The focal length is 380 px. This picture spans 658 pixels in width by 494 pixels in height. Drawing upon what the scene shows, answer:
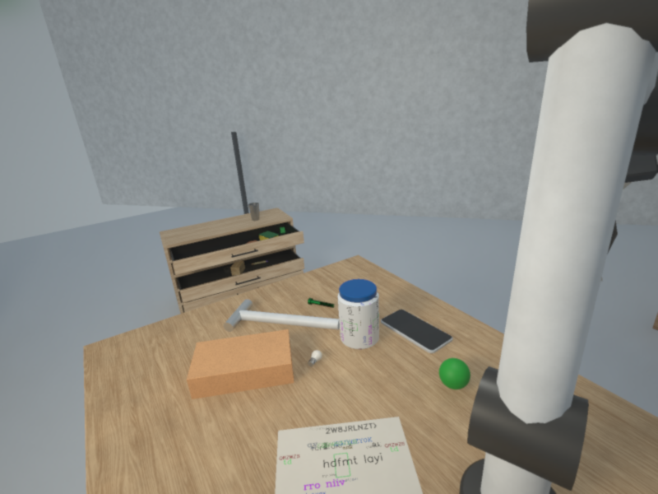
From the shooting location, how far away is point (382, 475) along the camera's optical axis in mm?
561

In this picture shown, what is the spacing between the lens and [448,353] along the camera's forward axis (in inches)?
31.46

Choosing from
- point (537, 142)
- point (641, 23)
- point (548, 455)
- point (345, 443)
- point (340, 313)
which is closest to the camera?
point (641, 23)

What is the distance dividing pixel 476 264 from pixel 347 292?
2.251 metres

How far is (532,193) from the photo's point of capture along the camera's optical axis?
1.146ft

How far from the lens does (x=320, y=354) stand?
0.797 m

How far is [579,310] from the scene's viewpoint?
347 mm

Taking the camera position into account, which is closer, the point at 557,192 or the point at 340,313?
the point at 557,192

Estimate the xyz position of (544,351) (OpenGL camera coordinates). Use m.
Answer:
(0.209, -0.102, -0.365)

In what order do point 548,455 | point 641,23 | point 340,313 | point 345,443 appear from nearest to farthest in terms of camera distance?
point 641,23
point 548,455
point 345,443
point 340,313

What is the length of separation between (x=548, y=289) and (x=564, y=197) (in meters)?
0.086

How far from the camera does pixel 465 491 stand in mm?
498

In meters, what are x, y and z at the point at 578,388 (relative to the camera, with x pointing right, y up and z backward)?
(0.457, -0.258, -0.690)

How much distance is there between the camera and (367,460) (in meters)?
0.585

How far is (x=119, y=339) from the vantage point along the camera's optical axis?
0.923 m

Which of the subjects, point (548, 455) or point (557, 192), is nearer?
point (557, 192)

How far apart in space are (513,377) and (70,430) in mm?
1904

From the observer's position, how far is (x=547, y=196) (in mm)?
333

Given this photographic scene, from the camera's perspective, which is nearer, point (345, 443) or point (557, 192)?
point (557, 192)

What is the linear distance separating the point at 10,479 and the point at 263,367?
4.716ft

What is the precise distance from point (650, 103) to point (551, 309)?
23.6cm

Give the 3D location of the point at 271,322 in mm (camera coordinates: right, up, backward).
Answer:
(-144, -187, -935)

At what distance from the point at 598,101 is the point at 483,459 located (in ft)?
1.581
